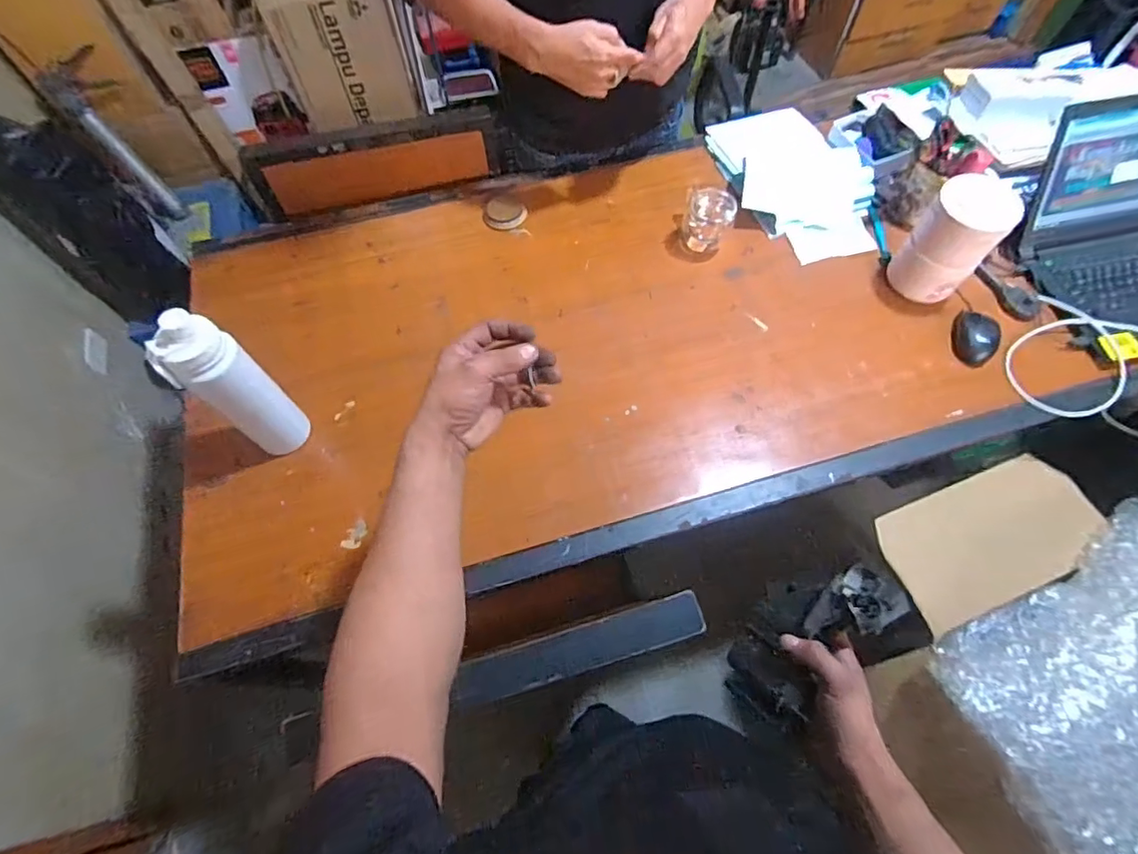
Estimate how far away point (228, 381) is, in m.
0.67
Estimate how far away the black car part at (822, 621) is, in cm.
50.8
